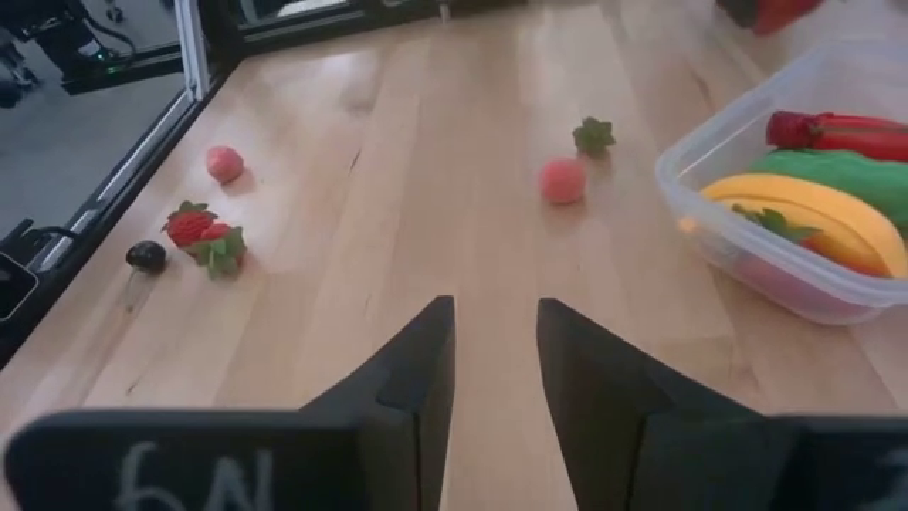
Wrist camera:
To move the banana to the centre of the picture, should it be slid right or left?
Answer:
Left
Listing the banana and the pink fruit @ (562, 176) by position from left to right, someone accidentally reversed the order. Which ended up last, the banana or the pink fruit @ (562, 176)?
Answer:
The pink fruit
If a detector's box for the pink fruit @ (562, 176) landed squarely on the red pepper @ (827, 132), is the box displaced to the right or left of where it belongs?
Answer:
Right
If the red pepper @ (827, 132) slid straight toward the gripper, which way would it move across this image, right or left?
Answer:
Left
